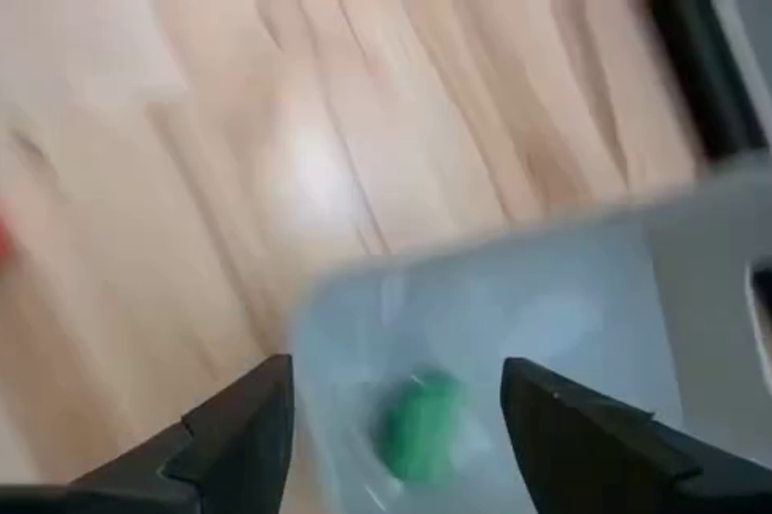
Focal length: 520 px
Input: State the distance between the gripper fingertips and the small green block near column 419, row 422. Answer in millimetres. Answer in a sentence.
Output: The straight-line distance between the gripper tips and the small green block near column 419, row 422 is 126 mm.
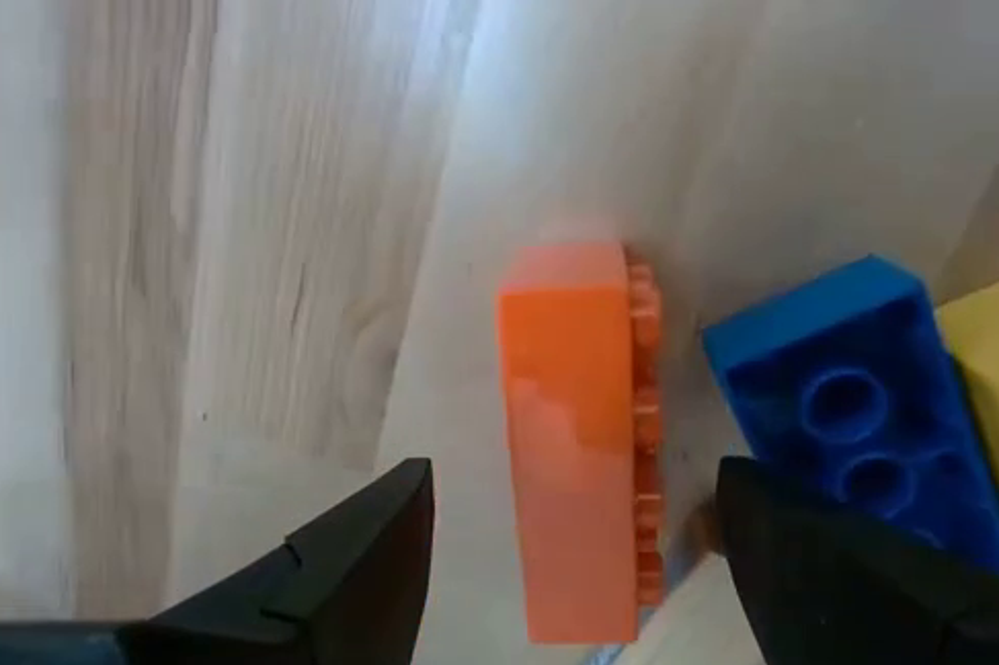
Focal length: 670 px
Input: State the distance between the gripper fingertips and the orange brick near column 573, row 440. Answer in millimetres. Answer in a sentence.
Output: The straight-line distance between the gripper tips and the orange brick near column 573, row 440 is 12 mm.
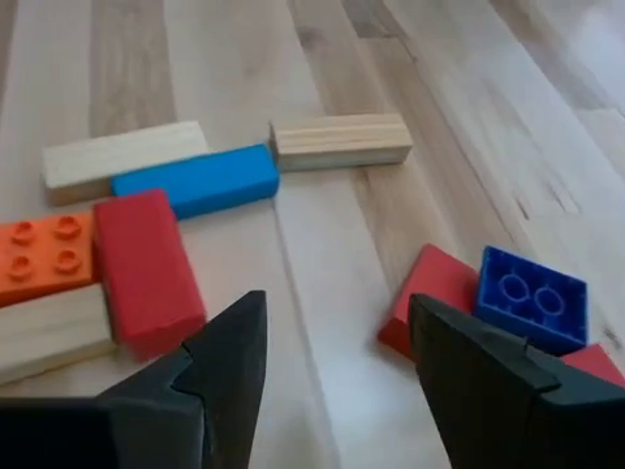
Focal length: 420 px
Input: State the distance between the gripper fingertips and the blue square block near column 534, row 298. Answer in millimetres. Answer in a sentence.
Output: The straight-line distance between the gripper tips and the blue square block near column 534, row 298 is 116 mm.
